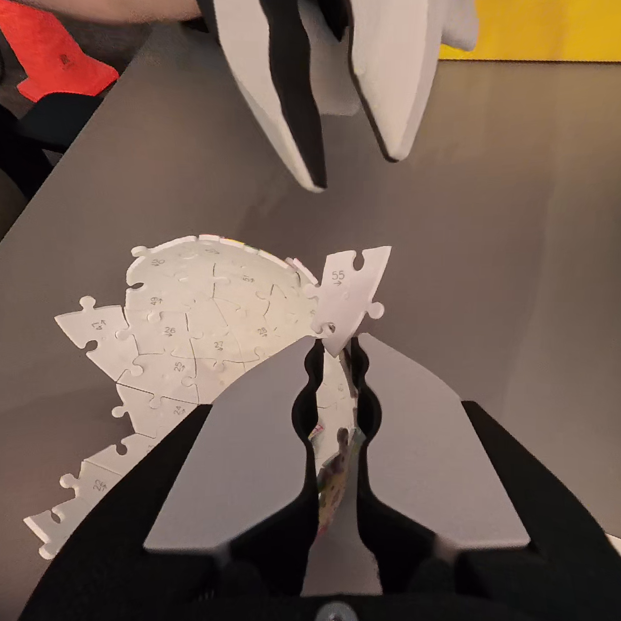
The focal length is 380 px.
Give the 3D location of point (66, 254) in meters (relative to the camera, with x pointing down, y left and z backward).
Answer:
(-0.036, 0.173, -0.300)

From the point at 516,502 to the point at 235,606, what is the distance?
0.169ft

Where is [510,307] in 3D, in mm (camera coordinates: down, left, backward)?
(0, -123, -223)

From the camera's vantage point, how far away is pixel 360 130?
1.044 feet

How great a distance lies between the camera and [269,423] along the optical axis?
0.289 feet

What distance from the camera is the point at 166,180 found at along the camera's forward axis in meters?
0.323

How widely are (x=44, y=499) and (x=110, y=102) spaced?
1.095ft

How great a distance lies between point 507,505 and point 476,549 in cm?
1.2

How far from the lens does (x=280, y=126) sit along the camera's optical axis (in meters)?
0.124

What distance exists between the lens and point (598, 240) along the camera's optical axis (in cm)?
23.6

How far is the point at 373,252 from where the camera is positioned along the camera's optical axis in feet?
0.423

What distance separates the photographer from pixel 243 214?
0.293m

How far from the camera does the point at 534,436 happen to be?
0.184 m

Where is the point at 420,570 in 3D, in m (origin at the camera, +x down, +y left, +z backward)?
(0.041, -0.018, -0.053)

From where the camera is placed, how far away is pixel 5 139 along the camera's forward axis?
2.001 ft
